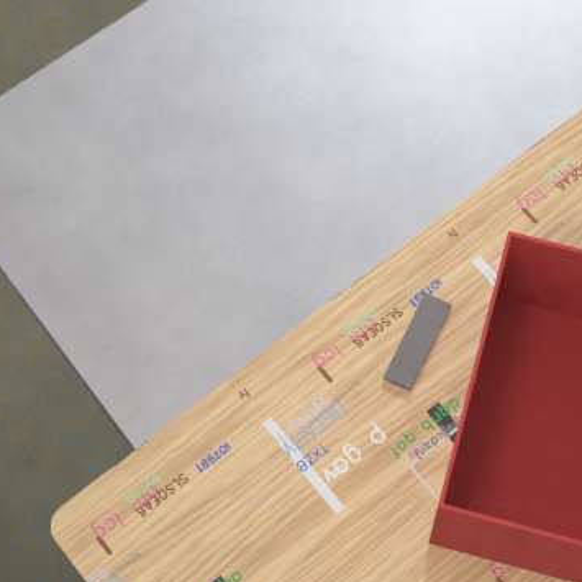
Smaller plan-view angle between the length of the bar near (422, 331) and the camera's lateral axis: 64°
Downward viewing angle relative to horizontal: 70°
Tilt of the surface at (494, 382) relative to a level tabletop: 0°
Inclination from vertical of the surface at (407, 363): 90°
